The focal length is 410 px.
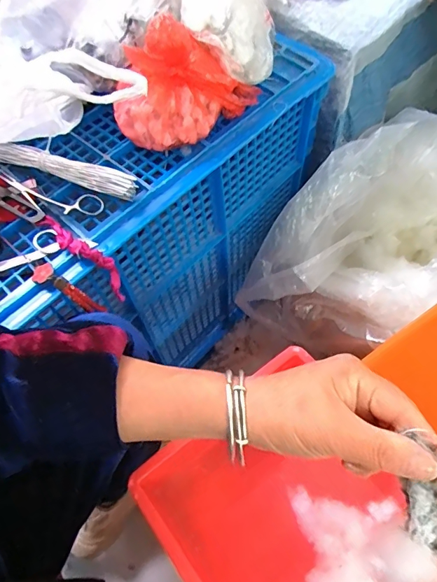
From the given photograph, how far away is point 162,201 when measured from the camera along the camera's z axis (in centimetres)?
46.2

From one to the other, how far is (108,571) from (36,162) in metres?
0.68

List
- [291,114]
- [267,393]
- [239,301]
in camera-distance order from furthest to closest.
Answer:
[239,301], [291,114], [267,393]

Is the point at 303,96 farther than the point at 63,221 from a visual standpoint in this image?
Yes

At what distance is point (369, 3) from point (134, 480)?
2.379 feet

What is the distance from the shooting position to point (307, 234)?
606 millimetres

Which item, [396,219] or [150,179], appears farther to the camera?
[396,219]

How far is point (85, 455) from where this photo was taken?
1.278 feet

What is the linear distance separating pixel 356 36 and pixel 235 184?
276 mm

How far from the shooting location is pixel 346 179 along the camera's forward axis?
0.57 meters

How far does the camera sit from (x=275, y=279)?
612 mm

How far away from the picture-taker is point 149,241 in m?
0.50

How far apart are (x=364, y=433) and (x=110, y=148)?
451 mm

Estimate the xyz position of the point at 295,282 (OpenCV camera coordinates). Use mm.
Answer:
(111, -13, 595)

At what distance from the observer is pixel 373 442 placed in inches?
9.37

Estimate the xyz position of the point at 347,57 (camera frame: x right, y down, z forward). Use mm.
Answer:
(184, -335, 588)

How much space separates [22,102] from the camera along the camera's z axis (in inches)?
14.90

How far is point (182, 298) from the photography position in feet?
2.16

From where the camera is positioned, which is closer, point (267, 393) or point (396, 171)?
point (267, 393)

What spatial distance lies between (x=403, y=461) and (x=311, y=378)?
69mm

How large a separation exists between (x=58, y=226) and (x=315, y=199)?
1.148 feet

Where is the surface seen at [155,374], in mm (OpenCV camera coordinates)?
(-47, 63, 309)

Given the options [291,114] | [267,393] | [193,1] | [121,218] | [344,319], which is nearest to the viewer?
[267,393]
